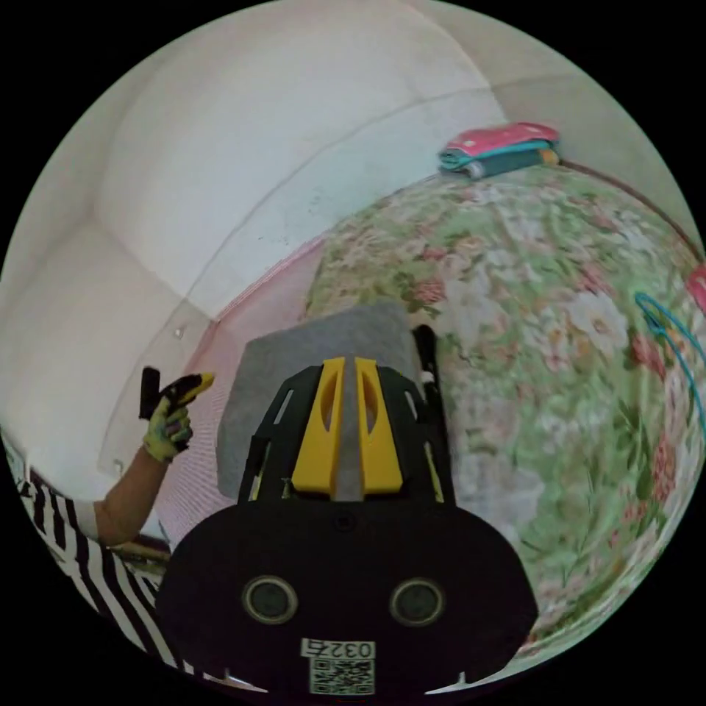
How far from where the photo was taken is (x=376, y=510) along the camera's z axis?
4.7 centimetres
